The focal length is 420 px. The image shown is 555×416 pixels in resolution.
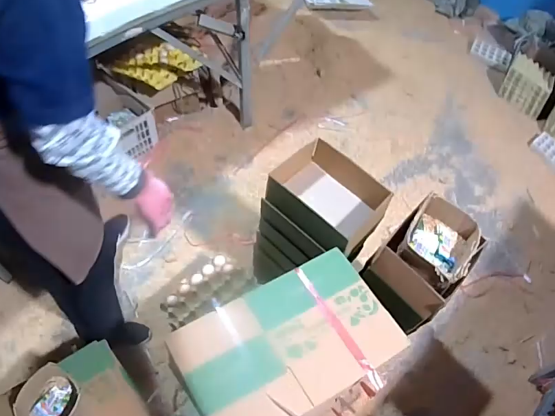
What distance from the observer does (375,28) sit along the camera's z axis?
252.7cm

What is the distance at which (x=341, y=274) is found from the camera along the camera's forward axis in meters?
0.902

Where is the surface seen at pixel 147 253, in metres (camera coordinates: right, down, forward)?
(-0.500, 0.169, 1.573)

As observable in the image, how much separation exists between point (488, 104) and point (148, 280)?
2.057 metres

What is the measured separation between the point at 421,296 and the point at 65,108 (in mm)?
816

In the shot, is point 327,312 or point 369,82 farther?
point 369,82

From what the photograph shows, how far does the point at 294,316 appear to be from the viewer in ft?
2.707

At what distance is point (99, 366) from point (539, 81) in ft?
8.579

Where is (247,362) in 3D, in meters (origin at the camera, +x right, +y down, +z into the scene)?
(-0.056, 0.294, 0.768)

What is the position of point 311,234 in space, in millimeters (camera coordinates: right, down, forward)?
(81, 62, 1001)

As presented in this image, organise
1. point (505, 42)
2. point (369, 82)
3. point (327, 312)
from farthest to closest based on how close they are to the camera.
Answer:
point (505, 42), point (369, 82), point (327, 312)

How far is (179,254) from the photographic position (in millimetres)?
1561

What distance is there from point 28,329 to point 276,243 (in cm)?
102.3

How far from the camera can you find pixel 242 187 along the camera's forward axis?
5.857ft

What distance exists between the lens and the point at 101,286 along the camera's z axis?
103.1 centimetres

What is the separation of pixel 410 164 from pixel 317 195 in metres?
1.012

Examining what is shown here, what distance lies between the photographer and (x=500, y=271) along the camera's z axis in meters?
1.625

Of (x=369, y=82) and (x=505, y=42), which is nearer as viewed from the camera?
(x=369, y=82)

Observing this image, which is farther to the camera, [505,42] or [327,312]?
[505,42]

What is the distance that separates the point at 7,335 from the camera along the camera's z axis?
52.87 inches

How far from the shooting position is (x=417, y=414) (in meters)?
1.311

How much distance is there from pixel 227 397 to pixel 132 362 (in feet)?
2.116

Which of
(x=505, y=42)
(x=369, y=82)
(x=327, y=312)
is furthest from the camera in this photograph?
(x=505, y=42)
